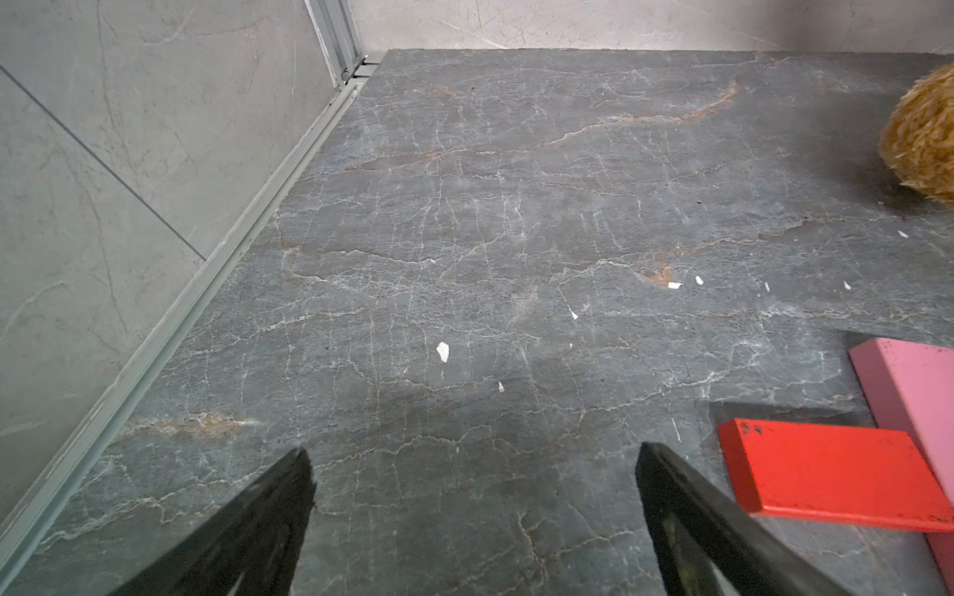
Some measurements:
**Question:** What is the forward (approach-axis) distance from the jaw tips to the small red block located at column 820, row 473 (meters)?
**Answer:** 0.017

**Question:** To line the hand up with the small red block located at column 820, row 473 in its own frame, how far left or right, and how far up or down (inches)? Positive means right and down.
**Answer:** [4.9, 0.9]

